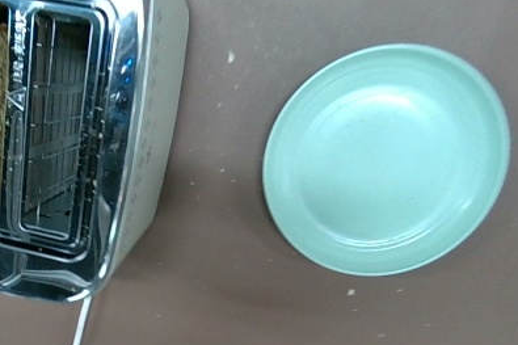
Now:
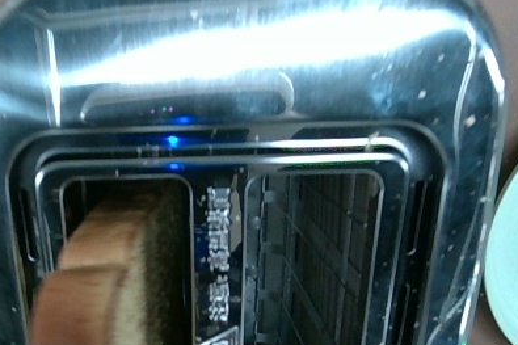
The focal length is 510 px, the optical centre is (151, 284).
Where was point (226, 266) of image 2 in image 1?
[22, 53]
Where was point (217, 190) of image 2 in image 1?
[20, 12]
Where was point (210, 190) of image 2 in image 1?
[17, 11]
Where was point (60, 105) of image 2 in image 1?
out of view
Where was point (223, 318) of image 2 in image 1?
[19, 80]
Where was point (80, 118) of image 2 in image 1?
out of view
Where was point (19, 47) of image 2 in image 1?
out of view
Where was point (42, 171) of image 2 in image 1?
out of view
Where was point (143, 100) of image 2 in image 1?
out of view
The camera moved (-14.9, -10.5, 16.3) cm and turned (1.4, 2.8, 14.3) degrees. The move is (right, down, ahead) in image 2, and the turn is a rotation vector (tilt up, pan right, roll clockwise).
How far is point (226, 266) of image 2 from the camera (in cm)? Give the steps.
Match in image 1: (22, 53)
Lens distortion: small
Corrected for the turn = (22, 53) rotated by (-1.4, -2.8, -14.3) degrees = (-55, 106)
Parallax in x = -55 - 226 = -281 px
Pixels from centre = -55 - 151 = -206 px
Depth = (focal length · move right - pixels from centre · move ahead) / parallax = (510 · (-14.9) - (-206) · 16.3) / (-281) = (-7599 - (-3357.8)) / (-281) = -4241.2 / (-281) = 15.1 cm
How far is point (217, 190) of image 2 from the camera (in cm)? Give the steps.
Match in image 1: (20, 12)
Lens distortion: small
Corrected for the turn = (20, 12) rotated by (-1.4, -2.8, -14.3) degrees = (-67, 67)
Parallax in x = -67 - 217 = -284 px
Pixels from centre = -67 - 151 = -218 px
Depth = (focal length · move right - pixels from centre · move ahead) / parallax = (510 · (-14.9) - (-218) · 16.3) / (-284) = (-7599 - (-3553.4)) / (-284) = -4045.6 / (-284) = 14.2 cm
